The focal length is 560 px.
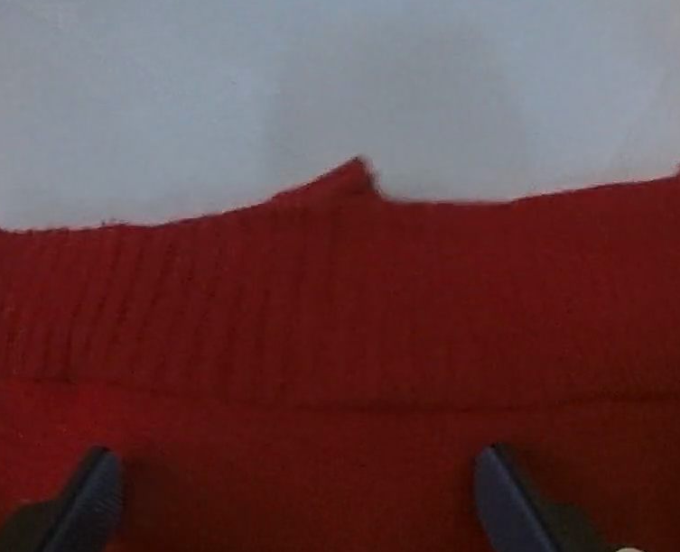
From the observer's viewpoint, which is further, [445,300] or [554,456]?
[445,300]

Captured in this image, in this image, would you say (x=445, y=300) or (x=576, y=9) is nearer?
(x=445, y=300)

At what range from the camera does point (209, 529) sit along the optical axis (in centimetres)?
10.9

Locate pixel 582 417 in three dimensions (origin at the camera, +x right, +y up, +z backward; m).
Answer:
(0.060, -0.034, -0.125)

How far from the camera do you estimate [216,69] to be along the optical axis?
223 millimetres

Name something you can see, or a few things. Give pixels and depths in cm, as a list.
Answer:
- pale blue bed sheet (203,66): 22.4 cm

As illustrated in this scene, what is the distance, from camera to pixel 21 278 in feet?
0.468

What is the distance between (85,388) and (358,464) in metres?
0.069

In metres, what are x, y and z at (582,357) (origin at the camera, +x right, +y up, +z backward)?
(0.063, -0.020, -0.133)

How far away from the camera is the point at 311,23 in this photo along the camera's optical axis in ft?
0.796

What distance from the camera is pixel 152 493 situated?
0.370 ft

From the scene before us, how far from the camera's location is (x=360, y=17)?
246 mm

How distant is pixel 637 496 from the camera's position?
0.113 meters

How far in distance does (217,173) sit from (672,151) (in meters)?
0.189

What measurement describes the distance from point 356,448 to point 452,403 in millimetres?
25

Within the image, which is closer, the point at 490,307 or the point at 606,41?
the point at 490,307

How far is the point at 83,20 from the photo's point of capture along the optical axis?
25.2cm

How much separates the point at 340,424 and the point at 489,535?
0.139ft
